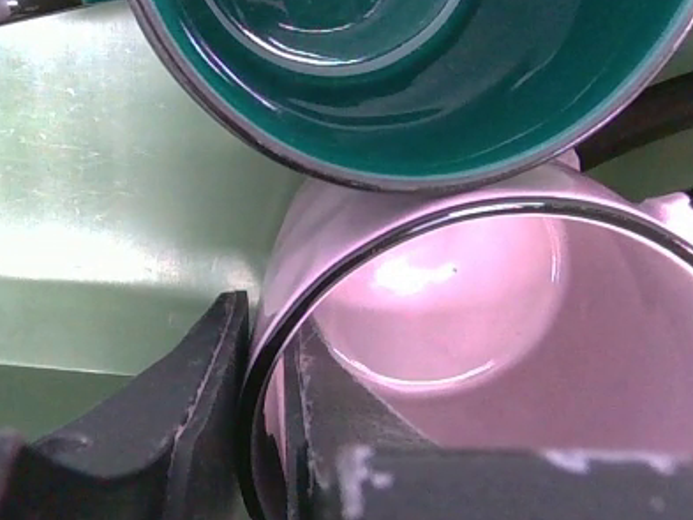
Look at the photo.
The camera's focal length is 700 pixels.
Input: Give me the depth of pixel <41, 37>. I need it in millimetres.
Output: That's 161 mm.
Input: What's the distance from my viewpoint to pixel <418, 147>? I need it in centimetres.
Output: It's roughly 11.4 cm from the lens.
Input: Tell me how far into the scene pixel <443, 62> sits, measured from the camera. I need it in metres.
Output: Depth: 0.145 m.
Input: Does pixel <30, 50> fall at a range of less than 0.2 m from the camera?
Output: yes
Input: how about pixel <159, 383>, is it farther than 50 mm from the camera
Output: yes
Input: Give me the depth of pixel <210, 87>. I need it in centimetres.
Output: I'd say 9.2 cm.
